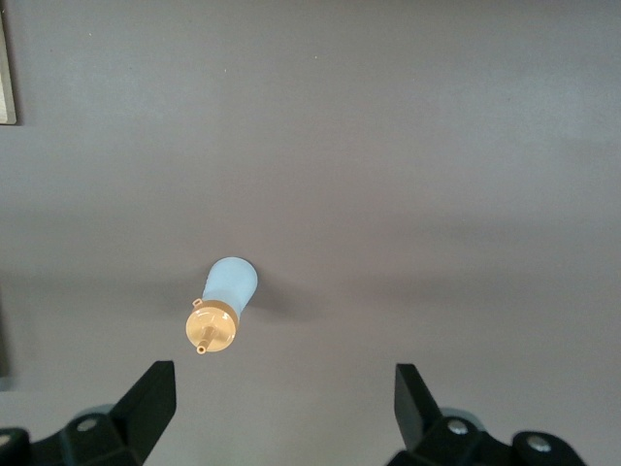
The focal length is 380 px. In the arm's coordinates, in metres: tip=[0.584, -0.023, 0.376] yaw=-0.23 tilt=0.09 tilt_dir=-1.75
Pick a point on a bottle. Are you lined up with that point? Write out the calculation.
Bottle: pixel (223, 306)
Going straight down, the gripper lands at: (301, 222)
Offset right in the image ≈ -0.082 m
Offset up in the image ≈ -0.065 m
Image right, in the arm's axes = (cos(yaw), sin(yaw)) = (cos(-0.23), sin(-0.23)) = (0.974, -0.228)
Image up, in the arm's axes = (-sin(yaw), cos(yaw)) = (0.228, 0.974)
Move = offset right × image right + offset up × image up = -0.082 × (0.974, -0.228) + (-0.065) × (0.228, 0.974) = (-0.095, -0.045) m
New position = tip + move = (0.584, -0.023) + (-0.095, -0.045) = (0.489, -0.068) m
Distance to move = √((-0.095)² + (-0.045)²) = 0.105 m
Lined up (within 0.02 m)? 0.105 ≥ 0.02, so no
